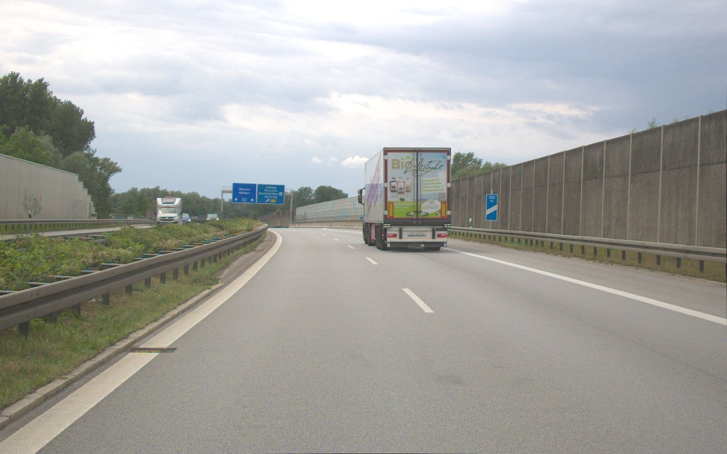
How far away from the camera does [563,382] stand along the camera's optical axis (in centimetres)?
1167

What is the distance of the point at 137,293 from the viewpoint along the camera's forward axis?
19751 mm

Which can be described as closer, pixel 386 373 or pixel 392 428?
pixel 392 428

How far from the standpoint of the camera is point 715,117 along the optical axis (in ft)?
119

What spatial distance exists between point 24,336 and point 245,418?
4.29m

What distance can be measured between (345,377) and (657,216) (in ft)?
105

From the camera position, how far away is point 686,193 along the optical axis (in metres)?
39.1

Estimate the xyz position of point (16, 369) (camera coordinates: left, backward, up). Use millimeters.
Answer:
(2906, -10957, -1233)

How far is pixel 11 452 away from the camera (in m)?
8.23

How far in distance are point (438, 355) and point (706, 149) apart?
25252 millimetres

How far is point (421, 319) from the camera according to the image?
1826cm

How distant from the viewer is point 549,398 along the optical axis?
10547mm

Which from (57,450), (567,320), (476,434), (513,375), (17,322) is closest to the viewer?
(57,450)

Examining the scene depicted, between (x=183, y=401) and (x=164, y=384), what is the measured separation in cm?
101

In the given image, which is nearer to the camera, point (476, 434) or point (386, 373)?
point (476, 434)

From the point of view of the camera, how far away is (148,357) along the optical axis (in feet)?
44.3

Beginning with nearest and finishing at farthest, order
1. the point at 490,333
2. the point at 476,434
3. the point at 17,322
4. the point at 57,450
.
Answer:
the point at 57,450, the point at 476,434, the point at 17,322, the point at 490,333

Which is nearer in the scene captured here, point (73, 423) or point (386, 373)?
point (73, 423)

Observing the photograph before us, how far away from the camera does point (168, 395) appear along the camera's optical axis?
35.2ft

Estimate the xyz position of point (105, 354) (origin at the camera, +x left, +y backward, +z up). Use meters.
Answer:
(2.52, -12.80, -1.30)

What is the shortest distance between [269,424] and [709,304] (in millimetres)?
14170

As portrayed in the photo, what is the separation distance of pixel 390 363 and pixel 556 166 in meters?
49.7

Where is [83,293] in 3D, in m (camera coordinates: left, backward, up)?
(3.01, -14.06, -0.77)
